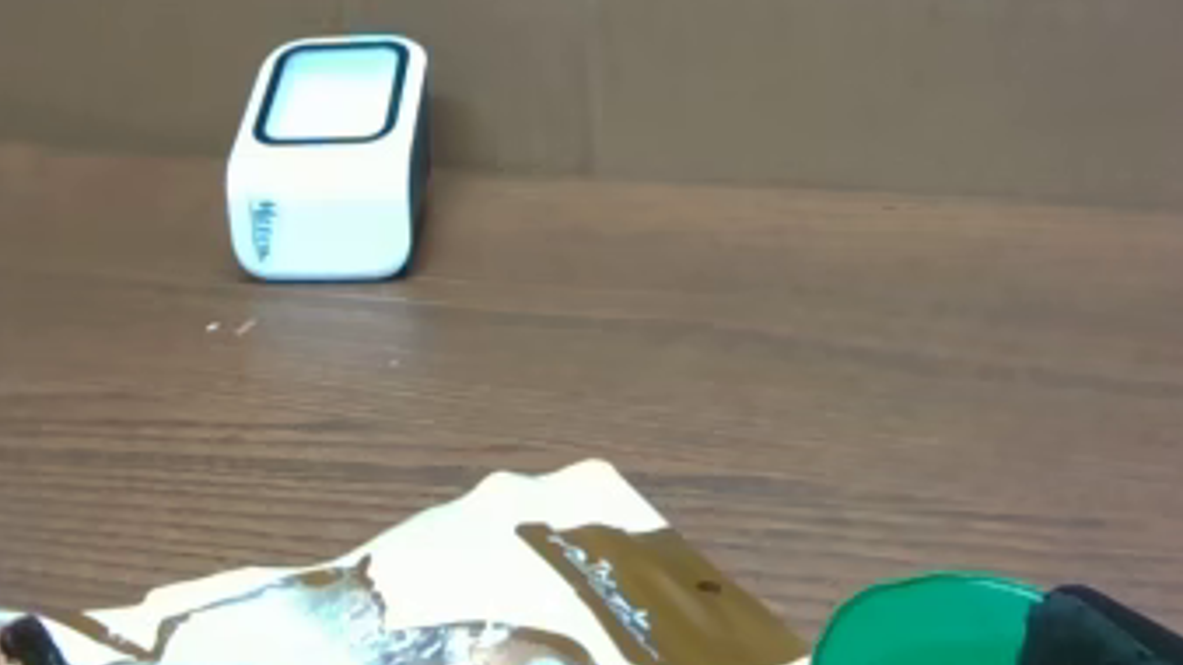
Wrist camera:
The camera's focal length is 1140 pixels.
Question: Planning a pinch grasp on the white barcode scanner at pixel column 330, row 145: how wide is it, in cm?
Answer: 9.5 cm, roughly.

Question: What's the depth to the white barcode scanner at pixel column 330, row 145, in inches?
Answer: Estimated at 21.8 in.

